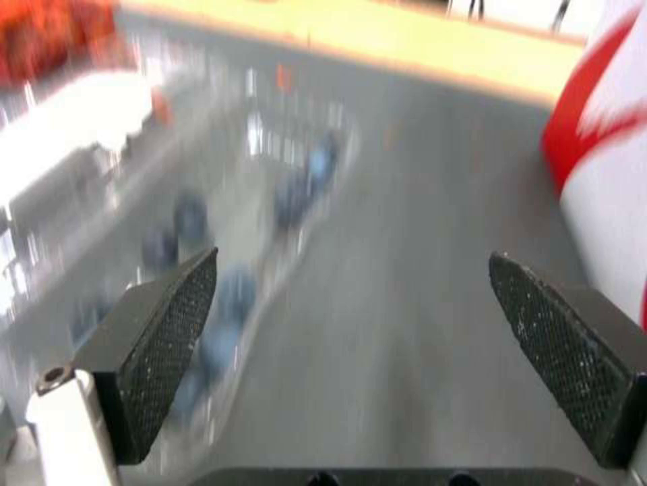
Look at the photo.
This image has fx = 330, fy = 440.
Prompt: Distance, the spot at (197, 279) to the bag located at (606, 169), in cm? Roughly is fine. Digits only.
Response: 23

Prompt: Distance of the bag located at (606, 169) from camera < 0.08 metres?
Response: nope

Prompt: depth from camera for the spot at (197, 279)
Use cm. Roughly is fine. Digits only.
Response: 10

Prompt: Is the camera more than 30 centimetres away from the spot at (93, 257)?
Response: nope

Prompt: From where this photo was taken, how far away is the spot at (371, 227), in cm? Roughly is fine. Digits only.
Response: 22

